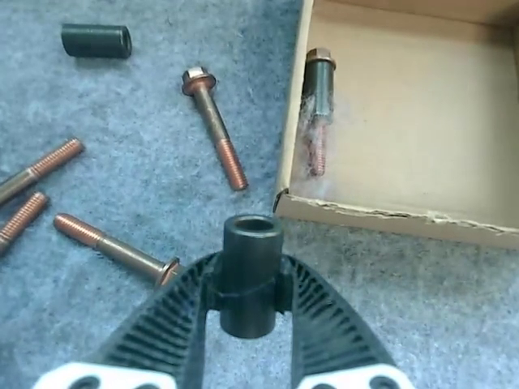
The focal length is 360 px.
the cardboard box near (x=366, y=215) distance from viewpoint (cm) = 16.4
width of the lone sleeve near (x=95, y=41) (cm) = 1.8
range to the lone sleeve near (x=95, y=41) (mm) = 211
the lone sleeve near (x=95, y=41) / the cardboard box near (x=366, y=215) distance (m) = 0.179
